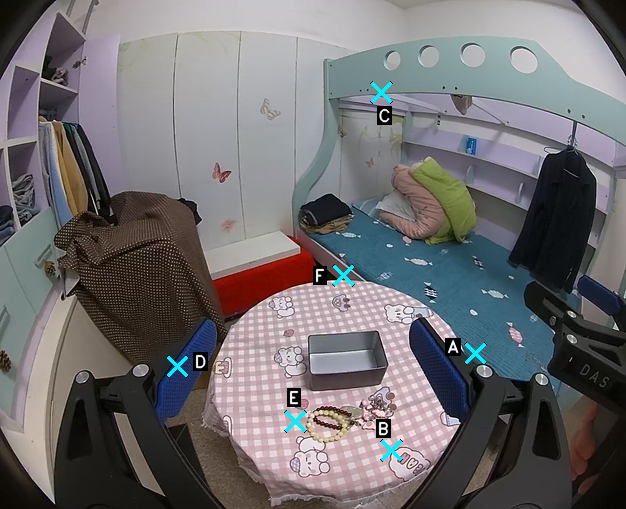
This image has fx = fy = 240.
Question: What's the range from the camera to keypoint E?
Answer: 0.348 meters

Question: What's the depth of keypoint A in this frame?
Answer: 0.716 meters

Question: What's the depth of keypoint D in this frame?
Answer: 0.072 meters

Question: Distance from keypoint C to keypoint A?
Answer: 1.320 meters

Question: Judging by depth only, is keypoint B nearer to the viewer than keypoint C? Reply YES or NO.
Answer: YES

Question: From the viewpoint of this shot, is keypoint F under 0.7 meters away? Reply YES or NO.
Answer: NO

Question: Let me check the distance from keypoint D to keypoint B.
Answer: 0.404 meters

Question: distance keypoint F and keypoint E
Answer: 1.055 meters

